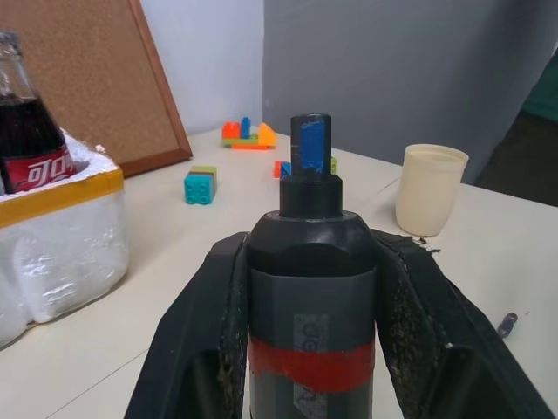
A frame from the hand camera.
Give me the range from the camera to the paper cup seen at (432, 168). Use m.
0.388 meters
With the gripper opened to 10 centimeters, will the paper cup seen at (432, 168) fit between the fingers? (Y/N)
Y
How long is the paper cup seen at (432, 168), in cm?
11.3 centimeters
